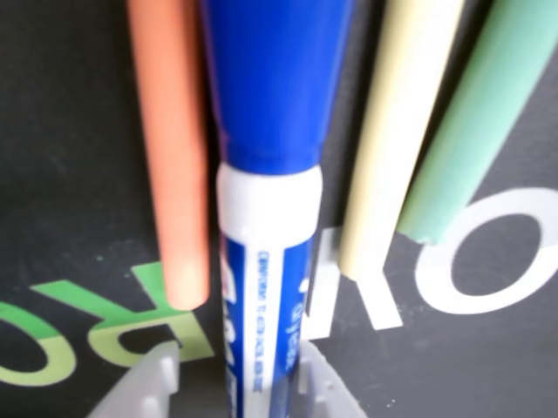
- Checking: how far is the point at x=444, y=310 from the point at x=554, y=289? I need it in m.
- Approx. 0.030 meters.
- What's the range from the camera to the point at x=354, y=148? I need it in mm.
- Approx. 57 millimeters.
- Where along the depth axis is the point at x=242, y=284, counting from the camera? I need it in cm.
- Approx. 5.4 centimeters.
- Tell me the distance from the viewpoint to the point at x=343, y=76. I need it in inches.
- Approx. 2.0 inches.
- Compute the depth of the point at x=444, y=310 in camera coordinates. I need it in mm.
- Approx. 85 millimeters.
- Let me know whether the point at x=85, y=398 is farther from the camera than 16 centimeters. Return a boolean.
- False
